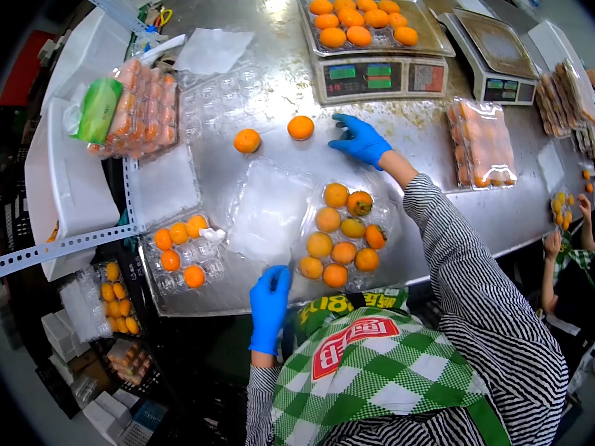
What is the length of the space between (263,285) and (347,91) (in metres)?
0.442

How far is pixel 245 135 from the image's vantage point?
1.486 ft

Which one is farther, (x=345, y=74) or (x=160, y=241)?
(x=160, y=241)

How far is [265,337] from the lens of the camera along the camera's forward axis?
0.342 m

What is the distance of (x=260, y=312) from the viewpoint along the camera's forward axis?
36.5 cm

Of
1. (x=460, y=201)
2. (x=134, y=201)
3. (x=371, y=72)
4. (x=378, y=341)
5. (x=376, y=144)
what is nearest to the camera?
(x=378, y=341)

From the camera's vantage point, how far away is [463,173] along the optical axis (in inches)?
17.00

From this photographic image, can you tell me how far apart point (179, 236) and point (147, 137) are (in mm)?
251

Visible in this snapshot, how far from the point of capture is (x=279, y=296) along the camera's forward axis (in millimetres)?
373

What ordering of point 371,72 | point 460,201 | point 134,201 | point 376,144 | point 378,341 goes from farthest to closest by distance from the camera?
point 134,201 > point 460,201 > point 371,72 > point 376,144 > point 378,341

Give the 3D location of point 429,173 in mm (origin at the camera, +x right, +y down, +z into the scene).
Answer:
(318, -122, 475)

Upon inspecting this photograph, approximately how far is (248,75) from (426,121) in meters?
0.459

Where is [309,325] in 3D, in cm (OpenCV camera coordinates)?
(2.1, 19.8, 40.9)

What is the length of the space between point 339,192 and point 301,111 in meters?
0.211

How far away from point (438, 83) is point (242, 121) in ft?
1.620

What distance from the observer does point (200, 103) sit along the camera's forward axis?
48.2 centimetres

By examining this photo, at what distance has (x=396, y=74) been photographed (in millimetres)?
400

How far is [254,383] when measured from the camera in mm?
313

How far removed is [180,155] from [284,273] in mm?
384

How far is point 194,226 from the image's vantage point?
47.7 centimetres

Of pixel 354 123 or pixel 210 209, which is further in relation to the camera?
pixel 210 209

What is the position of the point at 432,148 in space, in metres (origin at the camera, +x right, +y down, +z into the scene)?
(0.325, -0.184, 0.464)
